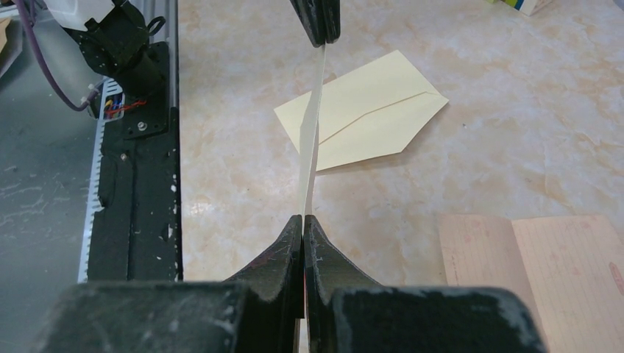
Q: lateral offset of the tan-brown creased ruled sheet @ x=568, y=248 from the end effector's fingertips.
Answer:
Probably 11.2 inches to the right.
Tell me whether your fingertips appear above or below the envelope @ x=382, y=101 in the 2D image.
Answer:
The fingertips appear below the envelope @ x=382, y=101 in the 2D image.
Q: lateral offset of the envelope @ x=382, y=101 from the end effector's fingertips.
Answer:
Probably 4.2 inches to the right.
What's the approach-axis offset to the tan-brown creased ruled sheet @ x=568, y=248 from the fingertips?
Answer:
The tan-brown creased ruled sheet @ x=568, y=248 is 3.2 inches ahead.
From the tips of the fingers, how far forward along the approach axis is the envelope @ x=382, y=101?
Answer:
Around 11.9 inches forward.
